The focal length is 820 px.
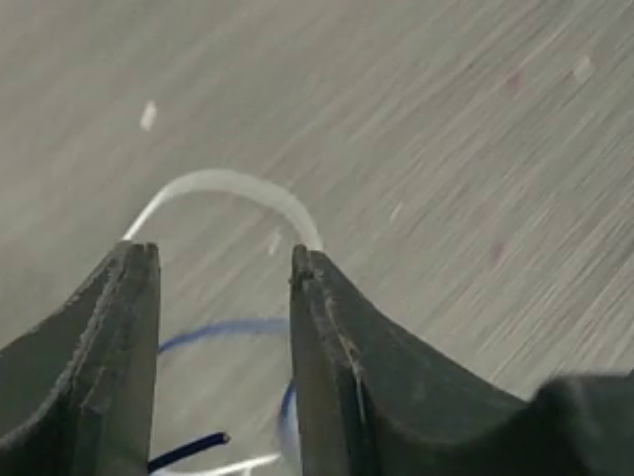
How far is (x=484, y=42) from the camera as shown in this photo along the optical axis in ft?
1.099

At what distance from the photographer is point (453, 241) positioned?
1.024 ft

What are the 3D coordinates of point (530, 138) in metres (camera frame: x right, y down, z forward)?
(0.085, -0.040, 0.333)

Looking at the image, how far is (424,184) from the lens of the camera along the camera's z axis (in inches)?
12.29

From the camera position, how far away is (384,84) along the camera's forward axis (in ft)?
1.031

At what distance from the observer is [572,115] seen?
34.3cm

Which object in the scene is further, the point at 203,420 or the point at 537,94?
the point at 537,94

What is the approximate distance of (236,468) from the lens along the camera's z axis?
268mm

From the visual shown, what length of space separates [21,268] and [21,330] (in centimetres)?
2.0

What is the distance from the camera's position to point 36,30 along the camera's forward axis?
270 mm

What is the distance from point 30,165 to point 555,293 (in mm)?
200

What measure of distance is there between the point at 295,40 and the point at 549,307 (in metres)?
0.139

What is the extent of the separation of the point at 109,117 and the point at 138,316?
0.172 m

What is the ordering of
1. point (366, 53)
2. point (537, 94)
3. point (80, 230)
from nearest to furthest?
1. point (80, 230)
2. point (366, 53)
3. point (537, 94)

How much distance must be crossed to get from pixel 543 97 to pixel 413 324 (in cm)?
11.3

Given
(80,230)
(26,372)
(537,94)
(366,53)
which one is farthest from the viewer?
(537,94)

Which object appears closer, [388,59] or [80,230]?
[80,230]

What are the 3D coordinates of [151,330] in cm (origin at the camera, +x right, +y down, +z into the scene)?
(-2.8, 1.5, 13.7)

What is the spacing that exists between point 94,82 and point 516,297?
173mm

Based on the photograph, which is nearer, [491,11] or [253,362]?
[253,362]

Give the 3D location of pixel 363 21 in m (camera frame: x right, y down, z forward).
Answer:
(0.018, -0.084, 0.317)

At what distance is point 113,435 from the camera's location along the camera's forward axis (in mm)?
94

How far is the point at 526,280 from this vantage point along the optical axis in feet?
1.049
